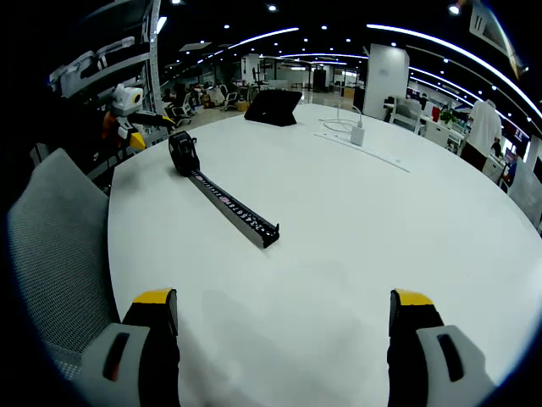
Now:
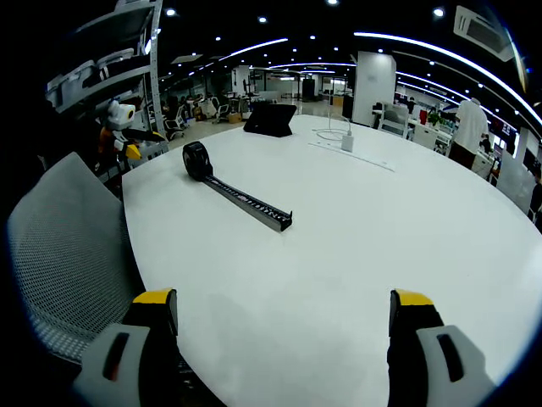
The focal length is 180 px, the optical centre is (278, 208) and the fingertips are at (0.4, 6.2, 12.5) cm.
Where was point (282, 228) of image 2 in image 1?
[266, 242]
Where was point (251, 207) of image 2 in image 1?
[231, 212]
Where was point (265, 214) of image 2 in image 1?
[246, 223]
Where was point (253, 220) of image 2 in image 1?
[233, 228]
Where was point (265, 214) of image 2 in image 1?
[246, 224]
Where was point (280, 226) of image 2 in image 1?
[263, 241]
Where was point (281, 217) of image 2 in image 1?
[265, 230]
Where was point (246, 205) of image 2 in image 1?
[227, 209]
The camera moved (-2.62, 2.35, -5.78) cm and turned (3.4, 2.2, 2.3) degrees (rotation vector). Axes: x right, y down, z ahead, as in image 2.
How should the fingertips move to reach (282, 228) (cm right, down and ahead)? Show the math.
Same point in image 1: (266, 242)
Lens distortion: small
Corrected for the turn = (266, 242) rotated by (-3.4, -2.2, -2.3) degrees = (260, 254)
Disparity in y = 254 - 228 = 26 px
Pixels from centre = 254 - 208 = 46 px
Depth = (focal length * move down - pixels from centre * move ahead) / disparity = (180 * 2.35 - 46 * (-5.78)) / 26 = (423 - (-265.88)) / 26 = 688.88 / 26 = 26.5 cm
Right of the camera = (x - centre x) * depth / focal length = (282 - 278) * 26.5 / 180 = 0.6 cm
Down from the camera = (y - centre y) * depth / focal length = (228 - 208) * 26.5 / 180 = 2.9 cm
From the fingertips = (right, down, depth) - fingertips = (0.6, 2.9, 26.5) - (0.4, 6.2, 12.5) = (0.2, -3.3, 14.0) cm
If I closed now, would that point be between the fingertips? no
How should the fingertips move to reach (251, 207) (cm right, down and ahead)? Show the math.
Same point in image 1: (231, 212)
Lens distortion: small
Corrected for the turn = (231, 212) rotated by (-3.4, -2.2, -2.3) degrees = (224, 225)
Disparity in x = 224 - 251 = -27 px
Pixels from centre = 224 - 278 = -54 px
Depth = (focal length * move right - pixels from centre * move ahead) / disparity = (180 * (-2.62) - (-54) * (-5.78)) / (-27) = (-471.6 - 312.12) / (-27) = -783.72 / (-27) = 29.0 cm
Right of the camera = (x - centre x) * depth / focal length = (251 - 278) * 29.0 / 180 = -4.3 cm
Down from the camera = (y - centre y) * depth / focal length = (207 - 208) * 29.0 / 180 = -0.2 cm
From the fingertips = (right, down, depth) - fingertips = (-4.3, -0.2, 29.0) - (0.4, 6.2, 12.5) = (-4.7, -6.4, 16.5) cm
If I closed now, would that point be between the fingertips? no
